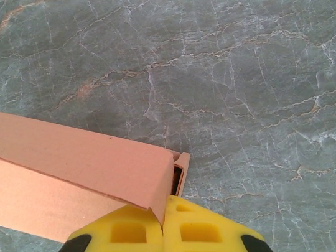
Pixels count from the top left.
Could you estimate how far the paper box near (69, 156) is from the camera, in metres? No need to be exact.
Somewhere near 0.09 metres.

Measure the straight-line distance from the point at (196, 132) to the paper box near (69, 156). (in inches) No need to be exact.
Roughly 5 inches.

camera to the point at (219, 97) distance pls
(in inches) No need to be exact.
The camera is 8 inches from the point at (219, 97).

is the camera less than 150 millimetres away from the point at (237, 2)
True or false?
False

